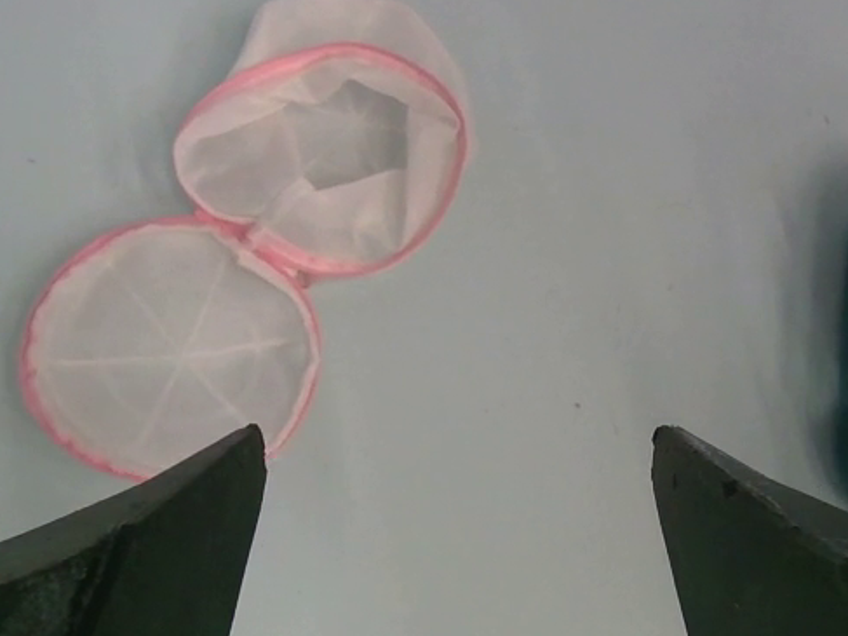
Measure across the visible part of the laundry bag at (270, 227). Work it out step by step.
True size ≈ 36.3 cm
Edges: (89, 462), (426, 27)
Size in pixels = √((426 − 89)² + (462 − 27)²) = 550 px
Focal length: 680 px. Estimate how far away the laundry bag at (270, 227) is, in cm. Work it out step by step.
Distance from the camera = focal length × true size / size in pixels = 680 × 36.3 / 550 = 44.9 cm
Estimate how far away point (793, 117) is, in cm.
63.6
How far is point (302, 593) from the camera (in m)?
0.391
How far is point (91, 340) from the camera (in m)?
0.380
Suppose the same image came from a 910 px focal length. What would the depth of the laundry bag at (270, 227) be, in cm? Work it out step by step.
Distance from the camera = focal length × true size / size in pixels = 910 × 36.3 / 550 = 60.1 cm
